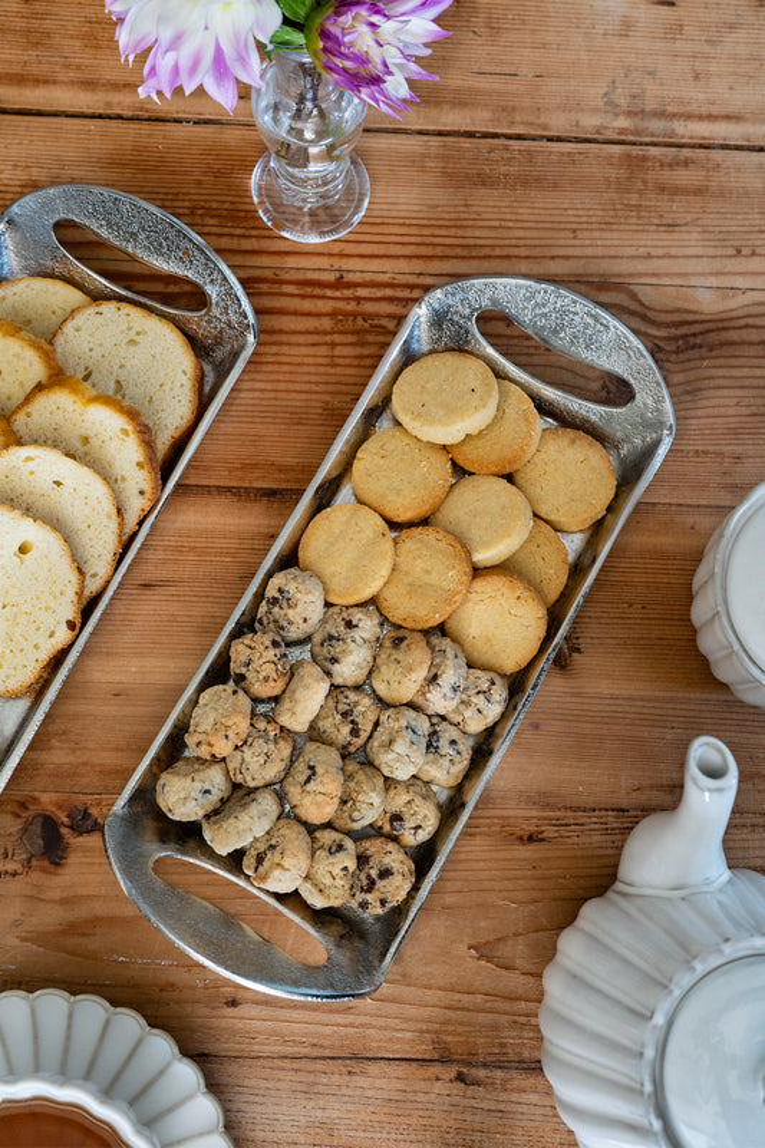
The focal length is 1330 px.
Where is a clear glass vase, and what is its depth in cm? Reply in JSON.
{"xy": [307, 152], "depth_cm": 69.6}
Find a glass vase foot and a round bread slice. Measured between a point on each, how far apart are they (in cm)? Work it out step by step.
Glass vase foot: at (309, 205), depth: about 73.8 cm
Round bread slice: at (95, 439), depth: about 68.4 cm
Difference across the image: about 17.3 cm
Depth difference = 73.8 - 68.4 = 5.4 cm
Straight-line distance = sqrt(difference across the image^2 + depth difference^2) = sqrt(17.3^2 + 5.4^2) = 18.1 cm
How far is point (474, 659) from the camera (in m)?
0.680
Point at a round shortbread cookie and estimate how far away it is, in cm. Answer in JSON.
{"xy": [445, 396], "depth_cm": 67.4}
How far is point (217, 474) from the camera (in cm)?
73.1
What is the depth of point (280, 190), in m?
0.738
